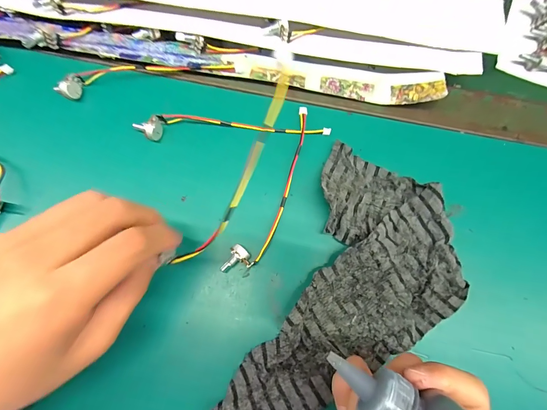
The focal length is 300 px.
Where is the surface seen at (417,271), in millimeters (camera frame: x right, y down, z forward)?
(116, 54, 242)

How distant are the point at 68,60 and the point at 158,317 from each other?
258 millimetres

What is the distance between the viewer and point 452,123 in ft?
0.931

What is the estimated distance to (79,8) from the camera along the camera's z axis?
0.283 meters

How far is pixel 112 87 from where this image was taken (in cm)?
28.9

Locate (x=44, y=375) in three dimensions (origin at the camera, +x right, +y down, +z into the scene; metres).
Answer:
(-0.111, 0.082, 0.145)

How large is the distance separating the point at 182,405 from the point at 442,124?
0.335 m

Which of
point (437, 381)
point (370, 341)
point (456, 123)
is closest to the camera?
point (437, 381)

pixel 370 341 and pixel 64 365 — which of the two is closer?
pixel 64 365

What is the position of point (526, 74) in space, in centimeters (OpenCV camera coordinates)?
(26.4, -13.7, 31.3)

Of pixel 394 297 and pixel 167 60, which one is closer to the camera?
pixel 394 297

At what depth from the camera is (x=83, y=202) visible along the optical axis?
16.7 cm

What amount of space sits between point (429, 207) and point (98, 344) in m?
0.250

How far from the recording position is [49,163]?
0.923 feet

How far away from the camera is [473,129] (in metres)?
0.281

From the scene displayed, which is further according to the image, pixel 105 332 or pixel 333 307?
pixel 333 307

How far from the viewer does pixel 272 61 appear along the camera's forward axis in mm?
292

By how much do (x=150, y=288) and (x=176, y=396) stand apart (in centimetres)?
8.9

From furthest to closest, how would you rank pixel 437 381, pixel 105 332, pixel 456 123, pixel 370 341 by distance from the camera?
pixel 456 123 → pixel 370 341 → pixel 105 332 → pixel 437 381

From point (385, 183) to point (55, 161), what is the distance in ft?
1.007

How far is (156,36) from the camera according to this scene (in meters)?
0.291

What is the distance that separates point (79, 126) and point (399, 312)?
13.09 inches

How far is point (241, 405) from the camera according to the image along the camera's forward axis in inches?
8.27
